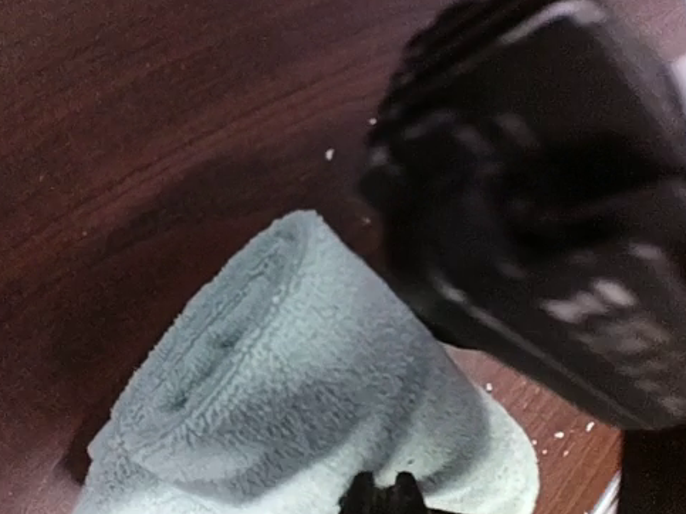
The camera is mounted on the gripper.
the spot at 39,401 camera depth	4.4 inches.
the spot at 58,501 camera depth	4.4 inches.
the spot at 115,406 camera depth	4.4 inches.
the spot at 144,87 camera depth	4.9 inches.
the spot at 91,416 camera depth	4.7 inches.
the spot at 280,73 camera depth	5.7 inches.
